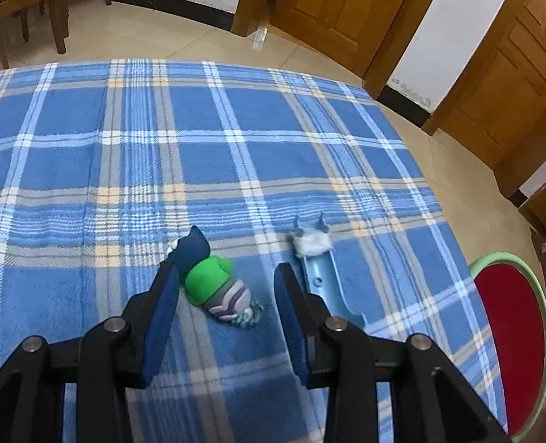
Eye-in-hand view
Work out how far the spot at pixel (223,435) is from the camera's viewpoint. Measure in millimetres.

102mm.

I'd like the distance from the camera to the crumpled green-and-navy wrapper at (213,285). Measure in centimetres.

12cm.

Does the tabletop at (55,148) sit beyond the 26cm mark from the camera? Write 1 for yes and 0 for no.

0

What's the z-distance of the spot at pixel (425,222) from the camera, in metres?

0.22m.

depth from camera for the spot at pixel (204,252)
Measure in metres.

0.12m.

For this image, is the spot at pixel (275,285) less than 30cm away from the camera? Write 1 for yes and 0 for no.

1

